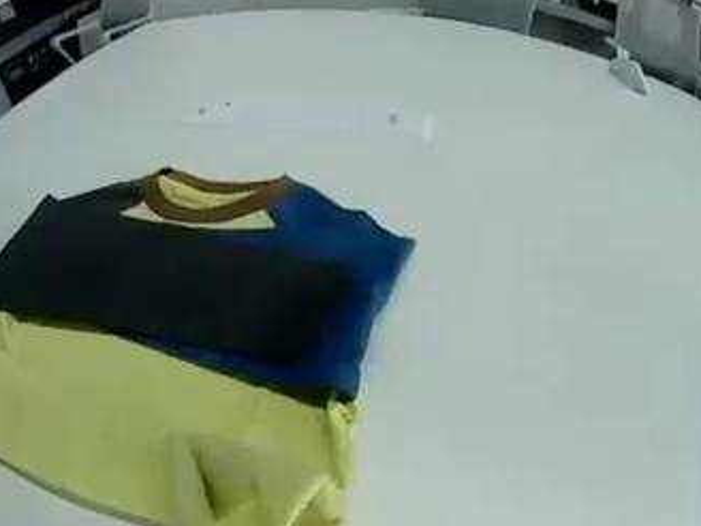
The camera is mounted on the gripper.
camera to pixel (33, 450) distance pls
Answer: 0.206m
camera to pixel (84, 390) distance pls
Answer: 0.239m
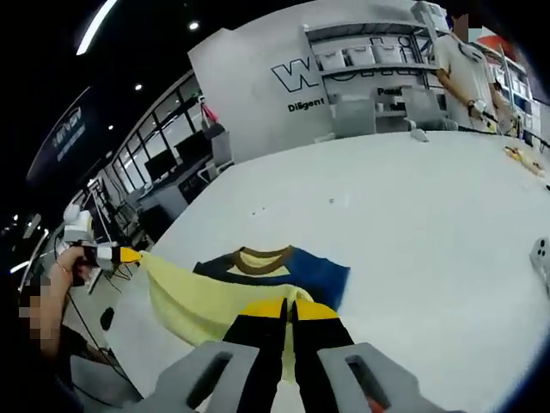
camera to pixel (170, 89) distance pls
Answer: 2.487m
camera to pixel (205, 90) distance pls
Answer: 2.069m
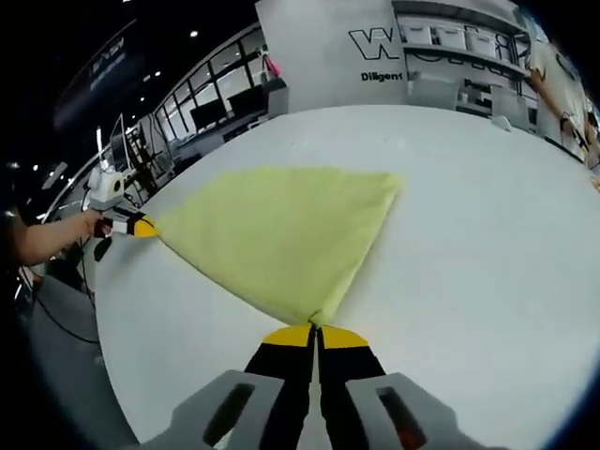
camera to pixel (303, 337) distance pls
Answer: 0.090m
camera to pixel (447, 103) distance pls
Answer: 1.026m
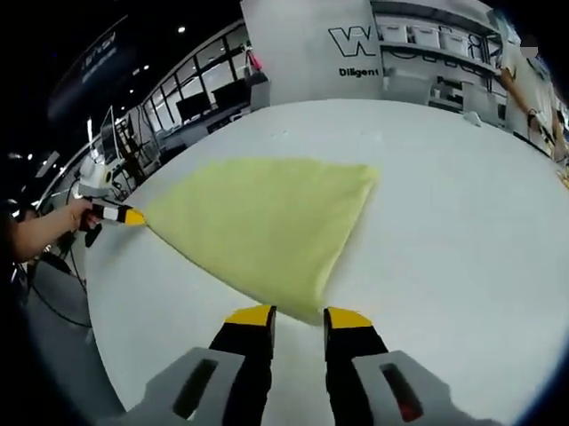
camera to pixel (434, 326) distance pls
Answer: 0.092m
camera to pixel (321, 67) distance pls
Answer: 1.817m
